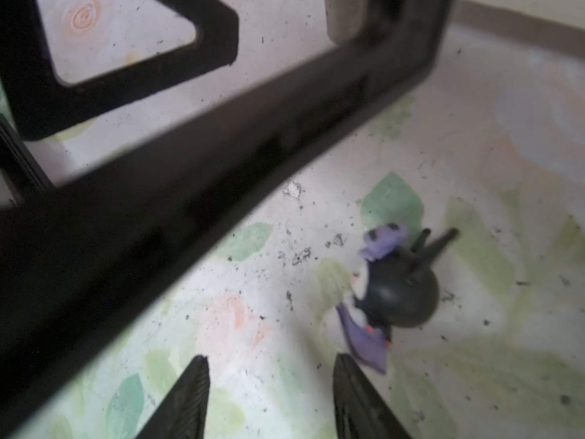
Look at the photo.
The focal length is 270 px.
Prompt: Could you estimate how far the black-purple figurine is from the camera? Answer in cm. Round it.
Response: The depth is 10 centimeters.

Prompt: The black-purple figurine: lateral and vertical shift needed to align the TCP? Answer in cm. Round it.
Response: That's 5 centimeters right and 2 centimeters up.

